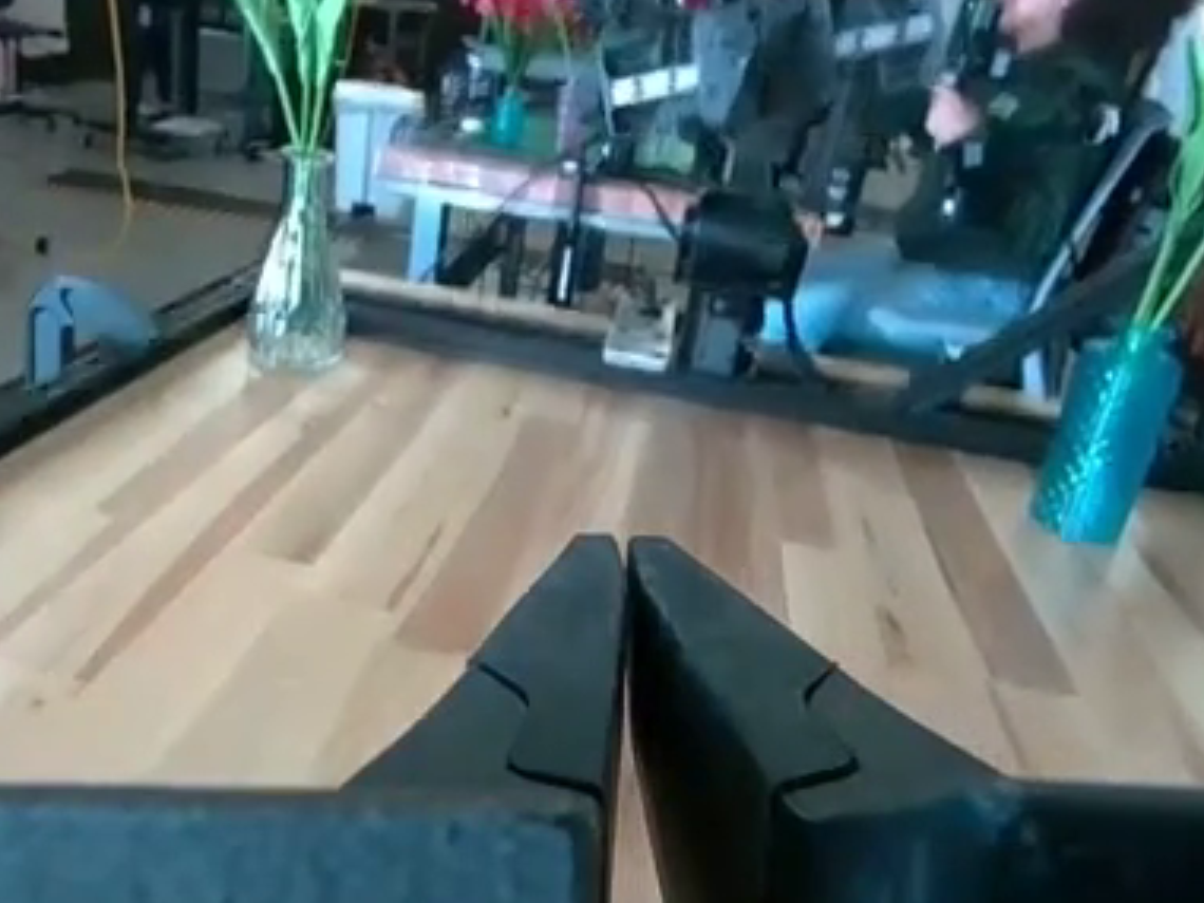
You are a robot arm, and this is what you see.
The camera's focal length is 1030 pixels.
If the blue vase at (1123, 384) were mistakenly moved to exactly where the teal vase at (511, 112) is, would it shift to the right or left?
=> left
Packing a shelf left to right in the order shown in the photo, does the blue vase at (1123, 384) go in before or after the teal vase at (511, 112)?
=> after
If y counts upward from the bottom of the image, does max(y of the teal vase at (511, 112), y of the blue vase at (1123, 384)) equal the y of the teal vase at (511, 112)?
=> yes
